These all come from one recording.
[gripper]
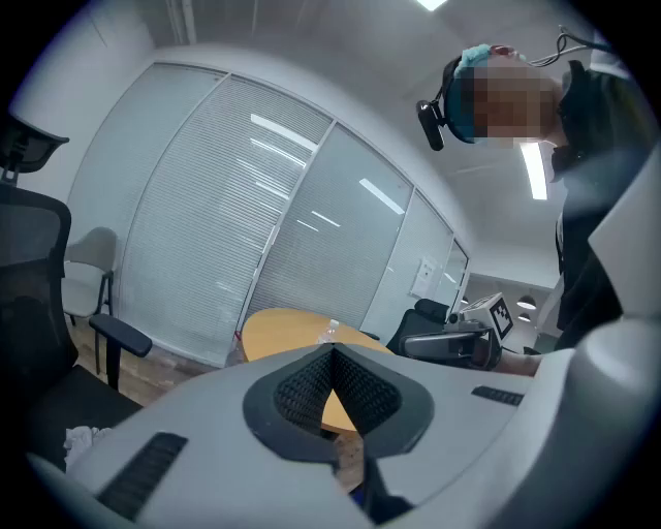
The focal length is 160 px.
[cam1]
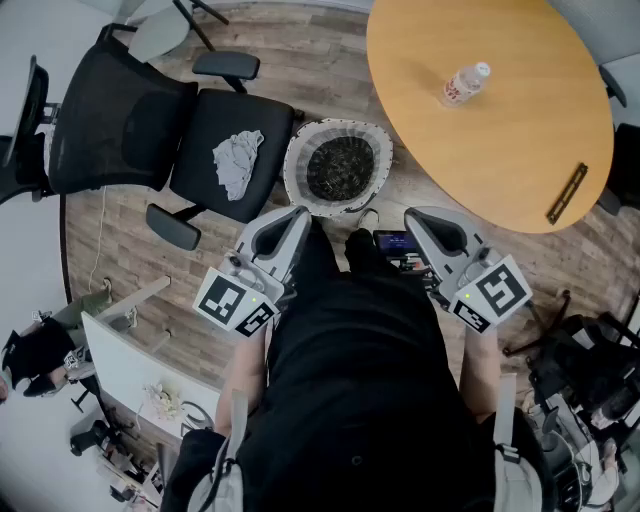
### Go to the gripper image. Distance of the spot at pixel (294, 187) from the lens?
110.6 centimetres

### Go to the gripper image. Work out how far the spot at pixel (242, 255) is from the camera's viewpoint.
103.9 centimetres

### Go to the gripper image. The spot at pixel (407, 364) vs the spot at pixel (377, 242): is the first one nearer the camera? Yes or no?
yes

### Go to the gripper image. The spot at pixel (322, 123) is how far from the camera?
109.5 centimetres

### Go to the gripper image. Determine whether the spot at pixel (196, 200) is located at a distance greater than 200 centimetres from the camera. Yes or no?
no

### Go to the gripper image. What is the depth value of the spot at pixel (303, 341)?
73.7 centimetres

